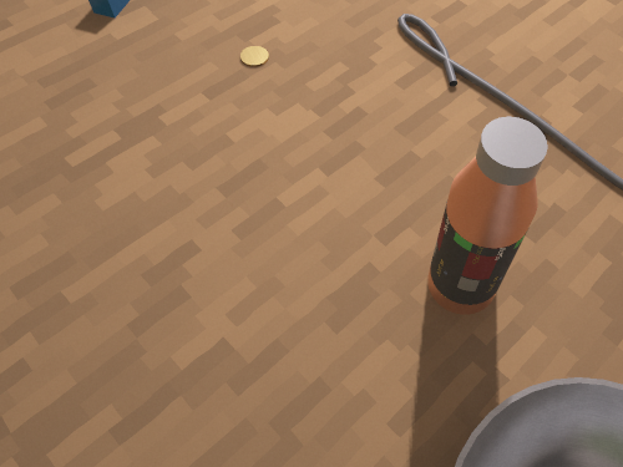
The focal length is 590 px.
<question>Check which of the bottle located at <487, 216> and the point at <588, 331> is farther from the camera.</question>
<answer>The point at <588, 331>.</answer>
<question>Find the depth of the point at <319, 56>. (in inches) Roughly is fine.</question>
<answer>Around 19 in.</answer>
<question>I need to know if the coin located at <254, 56> is closer than 10 in to the camera. (yes/no)</question>
<answer>No.</answer>
<question>How far away does the point at <508, 461> sit from the point where this was shot (inches)? Roughly is fine.</question>
<answer>Around 12 in.</answer>
<question>From where this photo was taken, how far away is the point at <45, 426> (inches)? Roughly is fine.</question>
<answer>Around 14 in.</answer>
